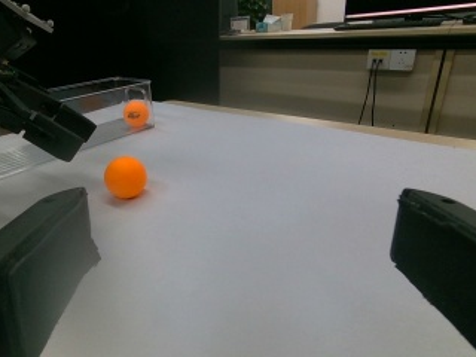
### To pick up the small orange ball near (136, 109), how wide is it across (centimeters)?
3.9 cm

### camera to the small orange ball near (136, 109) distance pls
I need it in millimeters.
477 mm

